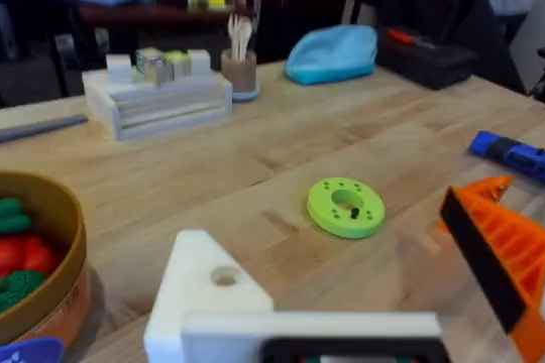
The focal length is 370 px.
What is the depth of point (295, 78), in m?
0.713
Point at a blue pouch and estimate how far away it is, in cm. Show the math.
Pixel: (332, 54)
Endpoints: (328, 29), (334, 81)
Apparent size = √((334 − 328)² + (81 − 29)²) = 52 px
Real size ≈ 9.8 cm
Depth = focal length × real size / apparent size = 370 × 9.8 / 52 = 69.7 cm
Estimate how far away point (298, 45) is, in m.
0.685
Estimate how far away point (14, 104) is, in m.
2.150
